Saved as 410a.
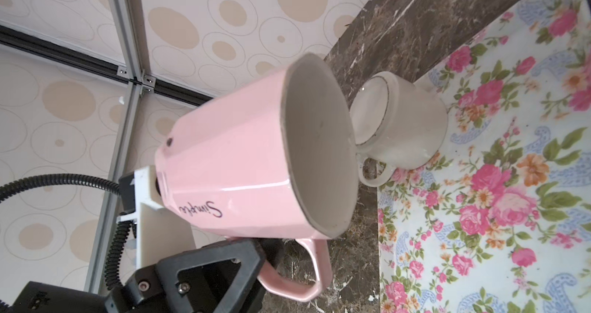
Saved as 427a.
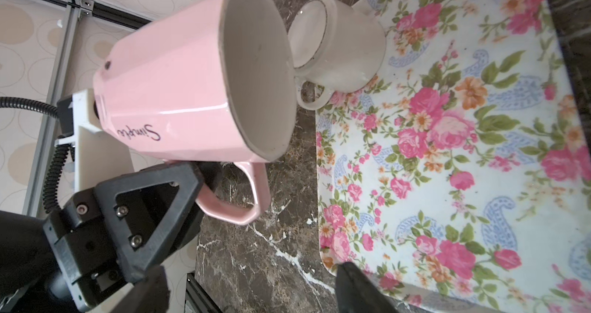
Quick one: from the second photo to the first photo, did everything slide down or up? down
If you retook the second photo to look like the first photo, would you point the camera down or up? up
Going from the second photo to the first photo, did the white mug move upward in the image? no
